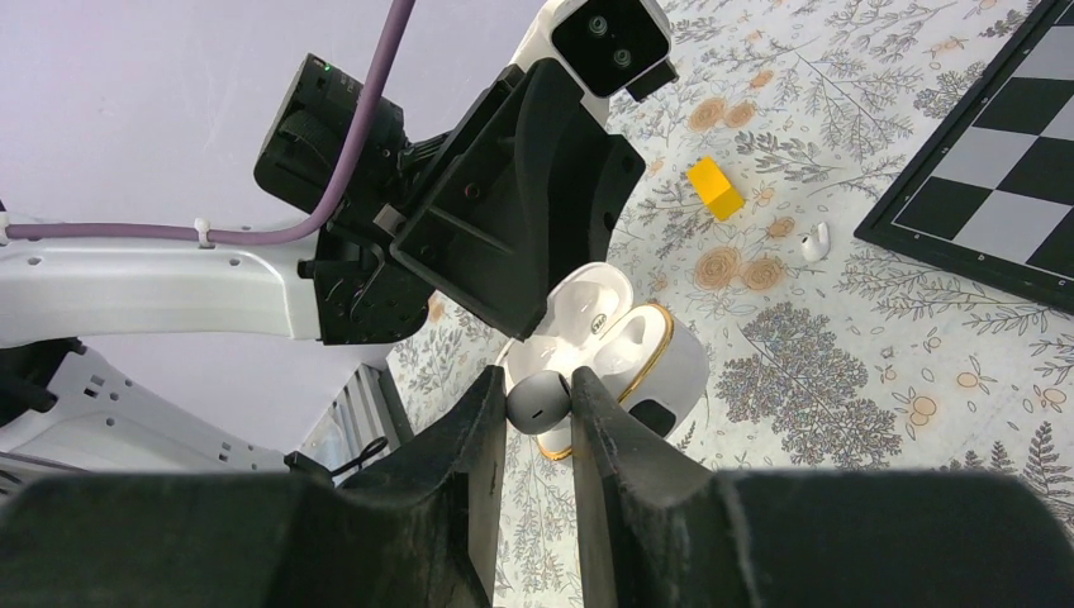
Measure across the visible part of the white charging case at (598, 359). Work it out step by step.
Actual span ~ 4.9 cm
Edge pixels: (546, 316), (678, 425)
Span in the image = sqrt((678 - 546)**2 + (425 - 316)**2) = 171 px
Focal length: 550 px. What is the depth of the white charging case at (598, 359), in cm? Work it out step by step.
Distance = focal length * actual span / span in the image = 550 * 4.9 / 171 = 15.8 cm
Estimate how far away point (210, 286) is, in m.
0.300
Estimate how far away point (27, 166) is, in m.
0.557
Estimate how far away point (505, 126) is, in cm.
21.5
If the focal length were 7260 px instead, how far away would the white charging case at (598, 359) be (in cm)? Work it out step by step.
Distance = focal length * actual span / span in the image = 7260 * 4.9 / 171 = 208.0 cm
